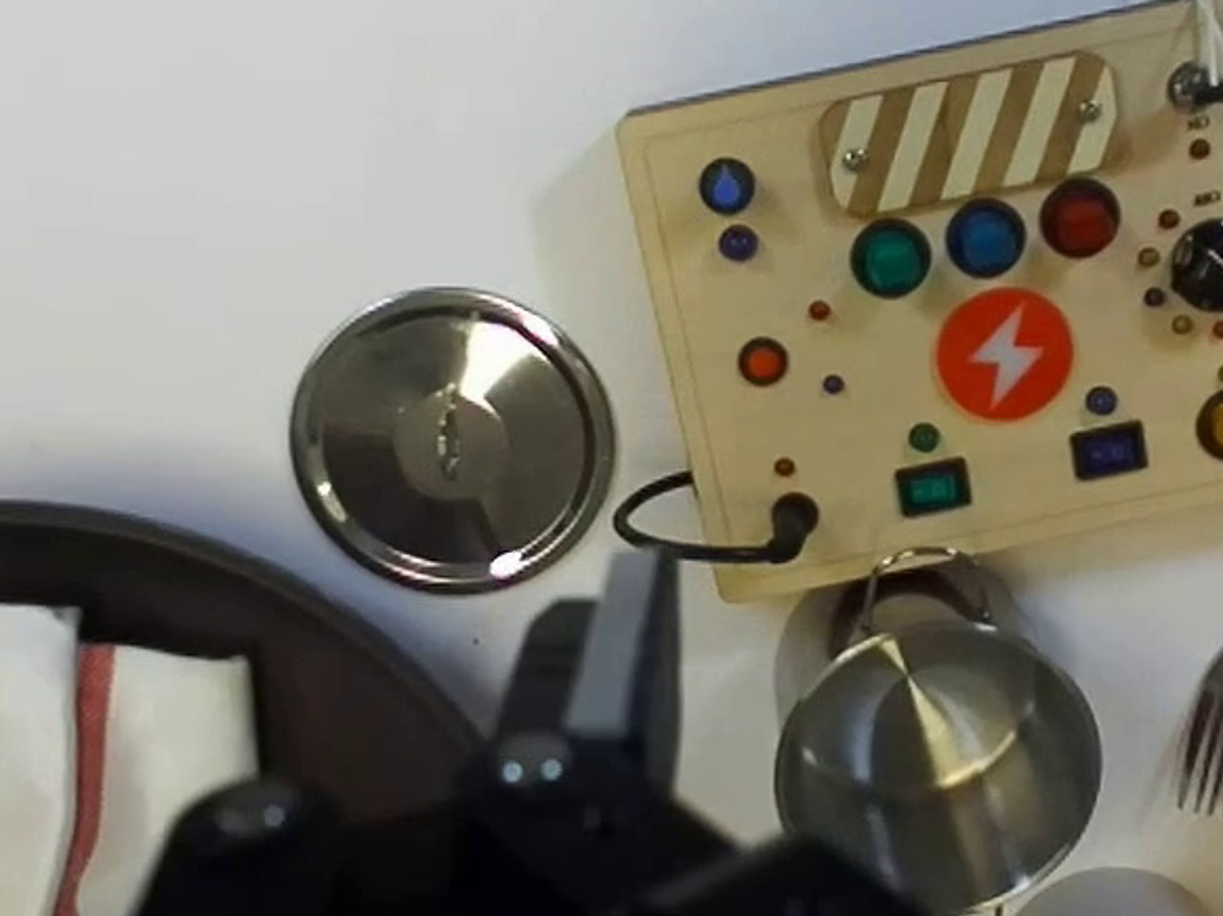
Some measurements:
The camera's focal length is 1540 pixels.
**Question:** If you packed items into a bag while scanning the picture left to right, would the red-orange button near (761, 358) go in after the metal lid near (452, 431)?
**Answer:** yes

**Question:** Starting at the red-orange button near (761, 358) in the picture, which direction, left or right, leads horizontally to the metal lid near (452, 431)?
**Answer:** left

